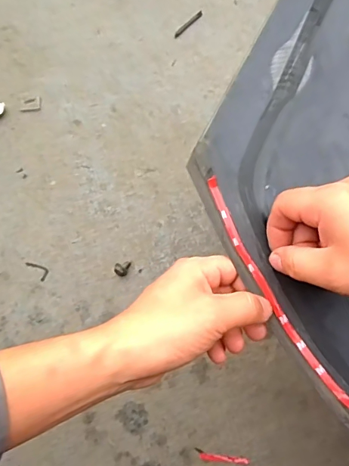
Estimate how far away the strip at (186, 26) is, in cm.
68.8
